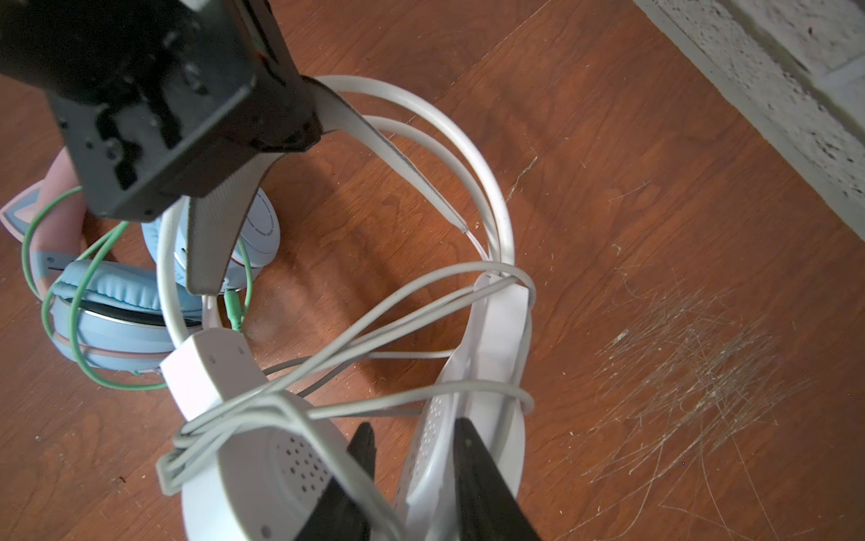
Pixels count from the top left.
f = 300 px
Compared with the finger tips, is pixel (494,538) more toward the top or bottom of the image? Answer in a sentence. Pixel (494,538) is closer to the bottom edge than the finger tips.
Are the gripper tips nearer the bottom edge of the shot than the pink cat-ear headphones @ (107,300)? Yes.
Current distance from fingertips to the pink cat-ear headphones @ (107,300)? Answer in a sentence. The separation between the fingertips and the pink cat-ear headphones @ (107,300) measures 8.0in.
